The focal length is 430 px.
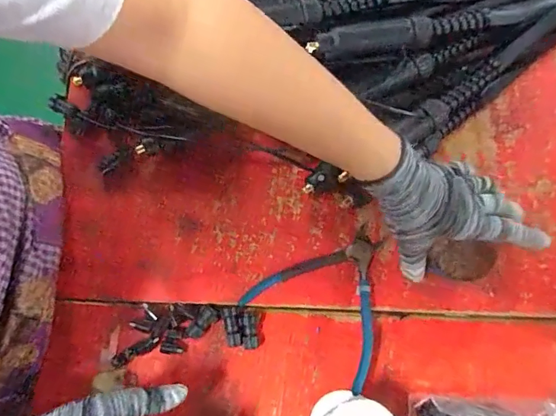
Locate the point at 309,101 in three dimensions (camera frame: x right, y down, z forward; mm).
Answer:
(22, -75, 310)

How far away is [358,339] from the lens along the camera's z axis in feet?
1.388

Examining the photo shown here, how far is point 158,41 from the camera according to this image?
0.950ft

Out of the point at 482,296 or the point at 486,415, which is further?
the point at 482,296

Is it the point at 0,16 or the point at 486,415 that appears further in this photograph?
the point at 486,415

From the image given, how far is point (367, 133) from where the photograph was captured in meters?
0.322

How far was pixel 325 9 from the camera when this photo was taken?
17.09 inches

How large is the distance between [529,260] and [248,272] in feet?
0.923

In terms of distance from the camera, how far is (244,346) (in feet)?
1.342

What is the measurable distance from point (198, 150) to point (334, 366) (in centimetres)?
25.9

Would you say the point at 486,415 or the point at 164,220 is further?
the point at 164,220

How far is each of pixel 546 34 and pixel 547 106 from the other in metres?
0.076

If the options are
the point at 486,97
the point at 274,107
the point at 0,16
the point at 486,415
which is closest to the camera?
the point at 0,16

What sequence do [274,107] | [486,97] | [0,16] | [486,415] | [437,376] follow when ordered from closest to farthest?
[0,16]
[274,107]
[486,415]
[437,376]
[486,97]

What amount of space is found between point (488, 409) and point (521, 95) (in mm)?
337

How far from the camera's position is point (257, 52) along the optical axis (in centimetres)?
29.6

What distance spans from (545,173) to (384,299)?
0.741 feet

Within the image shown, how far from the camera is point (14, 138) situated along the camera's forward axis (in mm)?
425

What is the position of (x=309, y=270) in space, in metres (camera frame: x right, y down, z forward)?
(0.031, 0.063, 0.431)

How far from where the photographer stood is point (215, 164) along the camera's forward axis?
45.5 cm

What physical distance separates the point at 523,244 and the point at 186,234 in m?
0.308

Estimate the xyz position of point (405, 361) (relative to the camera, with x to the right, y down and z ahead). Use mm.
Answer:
(122, 150, 424)

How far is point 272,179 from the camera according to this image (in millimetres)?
457
